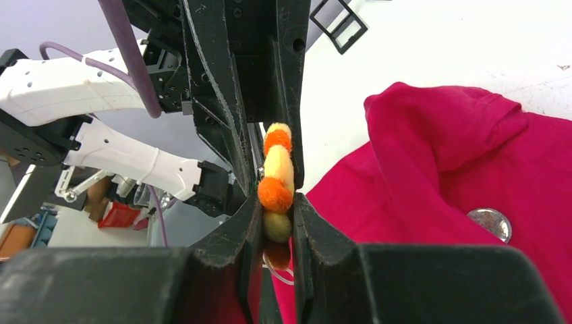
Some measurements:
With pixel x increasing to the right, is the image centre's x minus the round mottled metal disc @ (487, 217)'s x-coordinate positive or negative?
negative
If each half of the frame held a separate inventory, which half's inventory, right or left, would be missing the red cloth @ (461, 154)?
left
